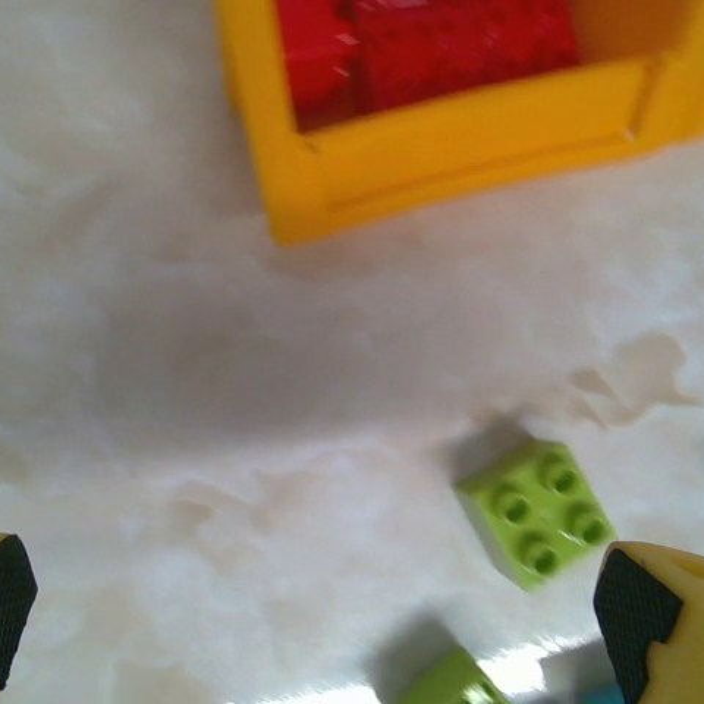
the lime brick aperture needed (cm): 3
